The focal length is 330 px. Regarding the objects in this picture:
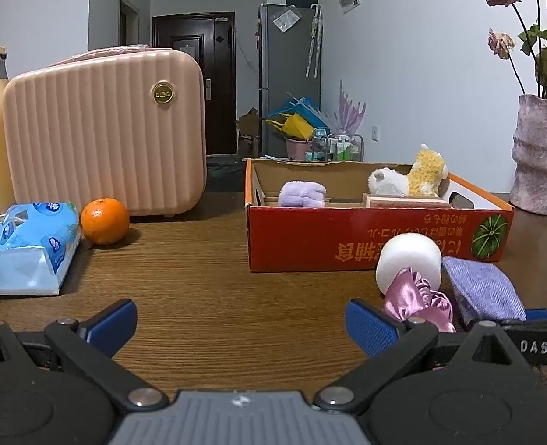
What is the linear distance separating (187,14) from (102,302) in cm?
472.6

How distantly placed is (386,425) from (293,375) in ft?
0.542

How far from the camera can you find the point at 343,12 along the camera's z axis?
2.041m

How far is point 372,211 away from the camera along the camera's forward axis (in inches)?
11.95

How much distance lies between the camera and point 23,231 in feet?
0.834

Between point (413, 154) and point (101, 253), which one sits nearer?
point (101, 253)

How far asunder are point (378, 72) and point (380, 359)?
1.938 meters

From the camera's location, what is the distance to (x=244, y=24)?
397.6 cm

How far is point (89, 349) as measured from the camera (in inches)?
2.90

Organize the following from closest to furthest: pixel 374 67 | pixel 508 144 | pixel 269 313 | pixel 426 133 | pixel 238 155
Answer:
pixel 269 313, pixel 508 144, pixel 426 133, pixel 374 67, pixel 238 155

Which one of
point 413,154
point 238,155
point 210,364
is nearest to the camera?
point 210,364

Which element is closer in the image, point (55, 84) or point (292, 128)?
point (55, 84)

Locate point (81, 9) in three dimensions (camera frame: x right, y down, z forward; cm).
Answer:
(-147.8, -170.9, 185.5)

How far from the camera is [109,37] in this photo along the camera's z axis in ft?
8.011

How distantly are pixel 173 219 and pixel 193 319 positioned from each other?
0.230 metres

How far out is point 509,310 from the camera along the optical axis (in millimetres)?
191

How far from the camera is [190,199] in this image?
1.422 feet

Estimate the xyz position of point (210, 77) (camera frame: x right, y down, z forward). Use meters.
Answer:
(-0.854, -2.036, 4.232)

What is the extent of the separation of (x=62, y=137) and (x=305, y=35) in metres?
2.836

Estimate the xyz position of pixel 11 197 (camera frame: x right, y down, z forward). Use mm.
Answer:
(-421, -40, 404)

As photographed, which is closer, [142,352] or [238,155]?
[142,352]

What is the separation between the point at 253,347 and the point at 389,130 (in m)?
1.665

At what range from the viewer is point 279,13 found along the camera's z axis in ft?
8.285
